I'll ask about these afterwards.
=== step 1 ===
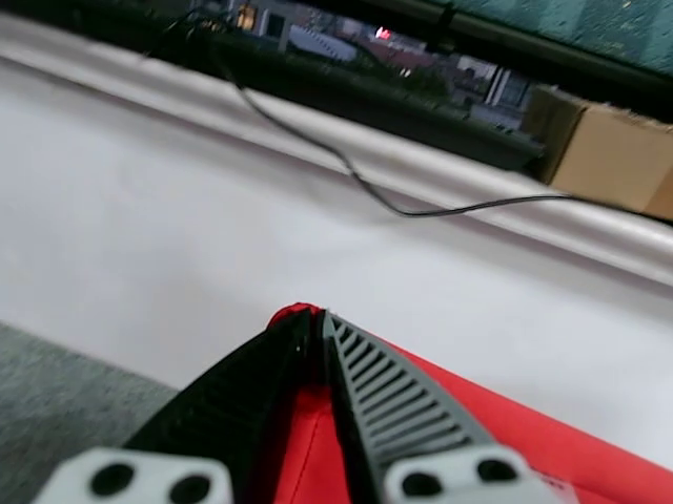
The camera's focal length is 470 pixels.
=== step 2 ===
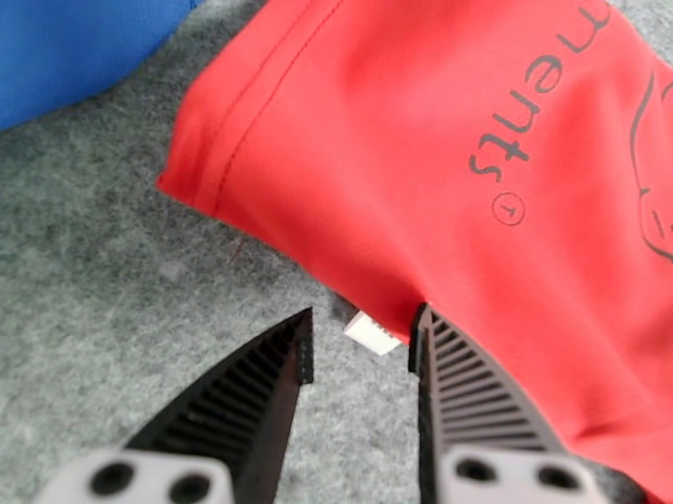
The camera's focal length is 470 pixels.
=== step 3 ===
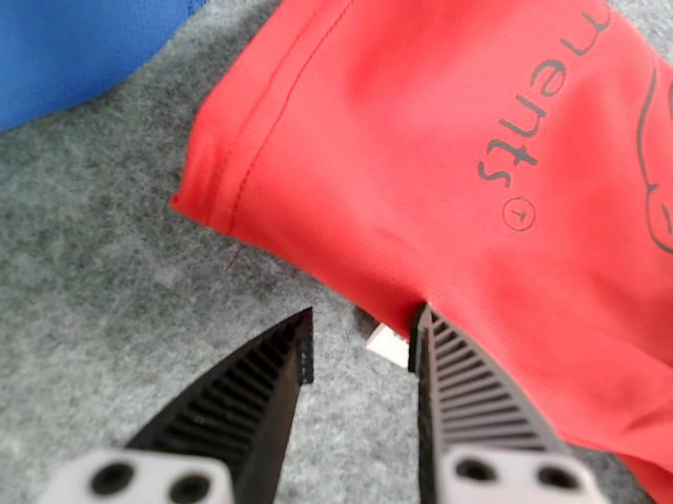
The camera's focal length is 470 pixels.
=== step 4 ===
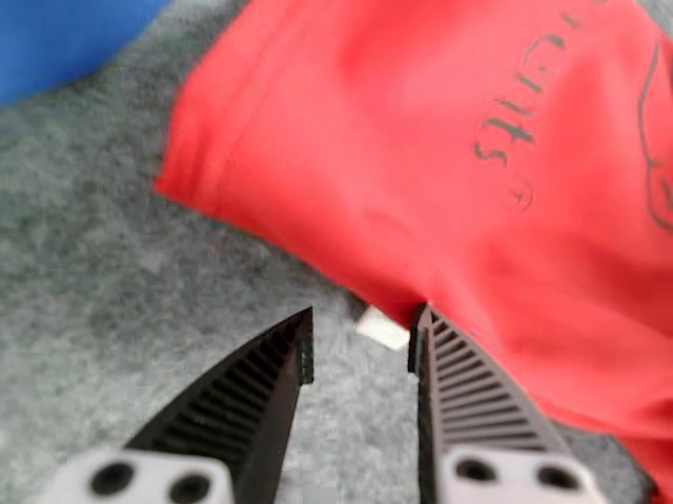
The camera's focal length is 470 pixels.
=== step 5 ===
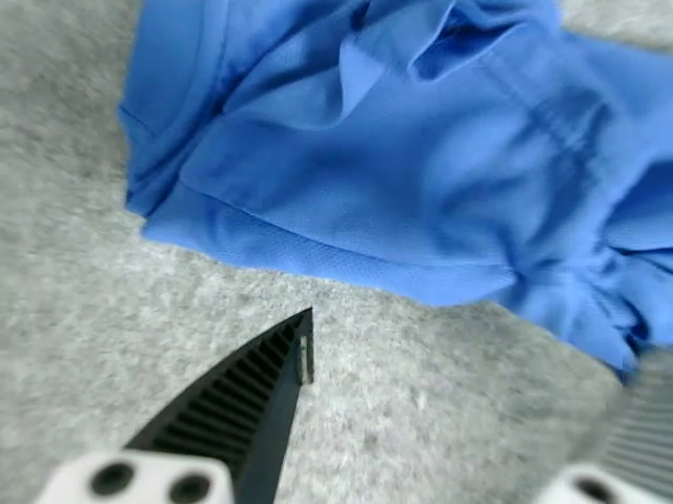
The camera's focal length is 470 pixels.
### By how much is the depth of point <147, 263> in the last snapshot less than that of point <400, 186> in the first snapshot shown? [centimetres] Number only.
13.4

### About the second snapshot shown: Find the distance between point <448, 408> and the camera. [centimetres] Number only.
8.9

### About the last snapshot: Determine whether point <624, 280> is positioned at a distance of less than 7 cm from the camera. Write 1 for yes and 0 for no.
0

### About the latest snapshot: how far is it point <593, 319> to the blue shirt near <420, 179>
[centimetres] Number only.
7.6

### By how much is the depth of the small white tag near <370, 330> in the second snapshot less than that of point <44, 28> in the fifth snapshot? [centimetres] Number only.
2.4

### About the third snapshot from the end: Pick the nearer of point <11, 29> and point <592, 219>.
point <11, 29>

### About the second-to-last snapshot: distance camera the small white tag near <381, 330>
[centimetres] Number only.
14.3

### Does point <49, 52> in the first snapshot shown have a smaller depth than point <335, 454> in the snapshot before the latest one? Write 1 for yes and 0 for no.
0

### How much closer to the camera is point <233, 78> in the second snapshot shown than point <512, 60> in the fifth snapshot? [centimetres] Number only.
3.0

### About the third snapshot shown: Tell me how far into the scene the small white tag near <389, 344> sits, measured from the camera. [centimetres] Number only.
14.6

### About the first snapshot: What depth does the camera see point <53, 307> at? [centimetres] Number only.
42.0

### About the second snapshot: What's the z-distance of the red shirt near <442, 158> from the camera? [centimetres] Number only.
14.6

